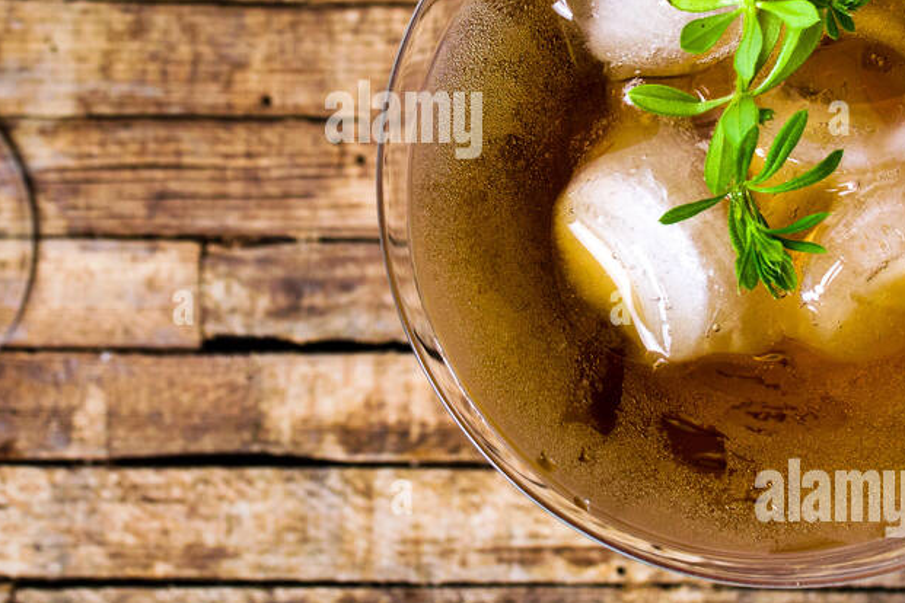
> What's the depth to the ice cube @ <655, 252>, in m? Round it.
0.23 m
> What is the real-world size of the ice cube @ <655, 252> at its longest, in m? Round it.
0.03 m
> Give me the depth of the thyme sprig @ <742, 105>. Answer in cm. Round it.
22 cm
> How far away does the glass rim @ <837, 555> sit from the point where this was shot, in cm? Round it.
24 cm
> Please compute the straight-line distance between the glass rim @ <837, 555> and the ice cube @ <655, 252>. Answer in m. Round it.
0.05 m
